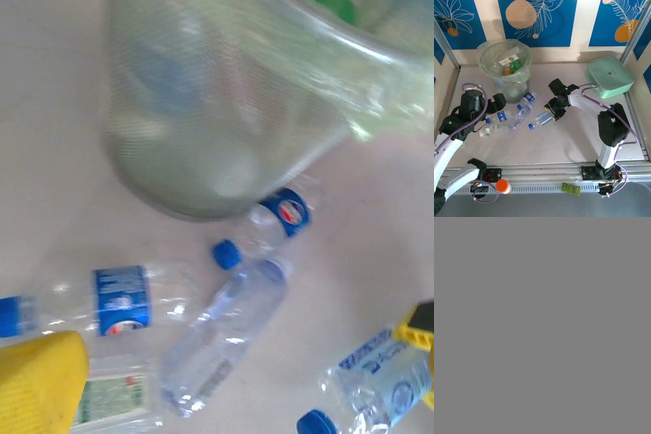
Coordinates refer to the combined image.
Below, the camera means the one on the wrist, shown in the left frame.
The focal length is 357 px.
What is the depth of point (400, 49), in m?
0.172
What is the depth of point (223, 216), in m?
0.410
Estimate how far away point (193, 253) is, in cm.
38.6
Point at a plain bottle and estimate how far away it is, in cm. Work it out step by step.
Position in the image: (225, 335)
Opposite edges: (167, 402), (277, 262)
Span in pixels = sqrt((277 - 167)^2 + (402 - 262)^2) = 178 px
Actual span ≈ 16.7 cm
Distance = focal length * actual span / span in pixels = 357 * 16.7 / 178 = 33.5 cm
